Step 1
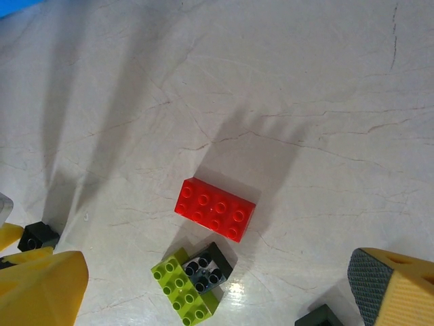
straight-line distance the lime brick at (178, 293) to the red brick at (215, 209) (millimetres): 91
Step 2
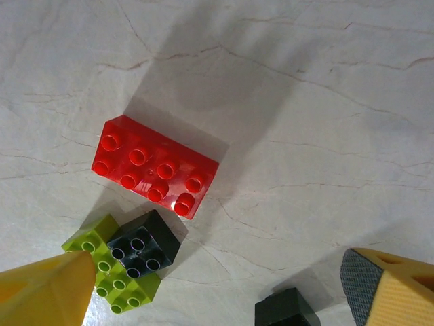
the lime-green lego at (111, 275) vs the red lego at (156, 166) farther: lime-green lego
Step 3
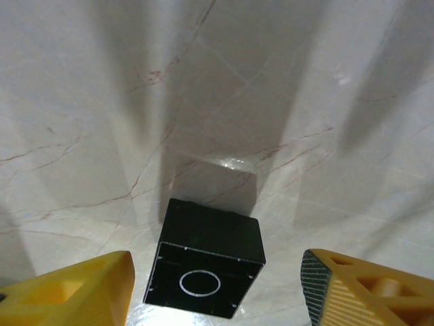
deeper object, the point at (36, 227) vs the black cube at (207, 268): point at (36, 227)
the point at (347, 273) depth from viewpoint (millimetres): 71
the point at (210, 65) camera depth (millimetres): 73
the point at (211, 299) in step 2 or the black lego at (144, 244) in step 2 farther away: point at (211, 299) in step 2
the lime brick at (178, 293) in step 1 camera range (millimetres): 242
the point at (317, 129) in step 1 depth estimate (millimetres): 211
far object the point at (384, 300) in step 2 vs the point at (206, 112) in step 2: point at (206, 112) in step 2
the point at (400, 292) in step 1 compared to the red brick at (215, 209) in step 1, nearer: point at (400, 292) in step 1
